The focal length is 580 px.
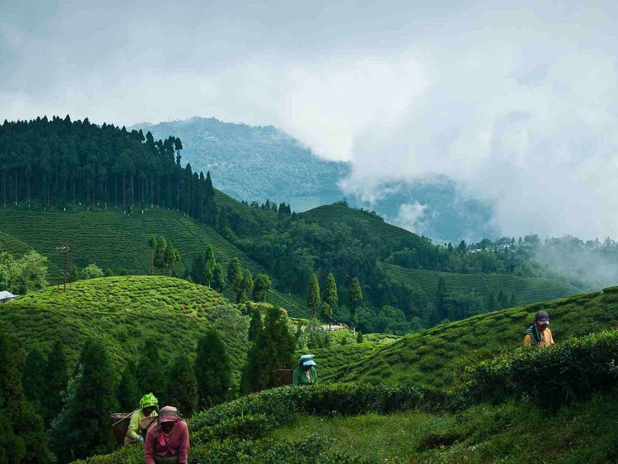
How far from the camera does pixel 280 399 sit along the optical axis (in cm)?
1204

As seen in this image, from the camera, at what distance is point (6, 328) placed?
150 feet

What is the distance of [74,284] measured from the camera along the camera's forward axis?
2888 inches

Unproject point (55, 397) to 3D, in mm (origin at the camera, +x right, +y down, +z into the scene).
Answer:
(-14046, 9165, 32290)

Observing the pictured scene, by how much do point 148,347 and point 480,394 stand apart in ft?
94.0

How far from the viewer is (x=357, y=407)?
12351mm

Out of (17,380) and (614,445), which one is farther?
(17,380)

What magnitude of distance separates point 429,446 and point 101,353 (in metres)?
20.5

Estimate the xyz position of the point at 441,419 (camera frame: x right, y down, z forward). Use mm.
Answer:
(2380, 3362, 10435)

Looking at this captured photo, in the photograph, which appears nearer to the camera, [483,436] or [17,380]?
[483,436]

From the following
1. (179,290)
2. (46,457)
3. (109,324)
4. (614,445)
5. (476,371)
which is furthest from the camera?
(179,290)

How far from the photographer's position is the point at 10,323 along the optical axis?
155ft

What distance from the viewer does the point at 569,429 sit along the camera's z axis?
7.78 m

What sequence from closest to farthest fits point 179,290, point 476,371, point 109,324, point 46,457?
point 476,371
point 46,457
point 109,324
point 179,290

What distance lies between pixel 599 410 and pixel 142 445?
7.20m

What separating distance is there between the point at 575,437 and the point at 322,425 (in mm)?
4996

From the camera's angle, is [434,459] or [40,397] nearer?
[434,459]

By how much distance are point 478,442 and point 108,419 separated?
21.5m

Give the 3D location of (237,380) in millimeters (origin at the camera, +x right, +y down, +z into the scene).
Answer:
(-6111, 12777, 50105)

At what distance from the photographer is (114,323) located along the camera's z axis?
55950 mm

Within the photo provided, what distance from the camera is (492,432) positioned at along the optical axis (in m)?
8.81

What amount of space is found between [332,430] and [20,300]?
60335 mm

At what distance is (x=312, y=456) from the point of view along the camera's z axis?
8147mm
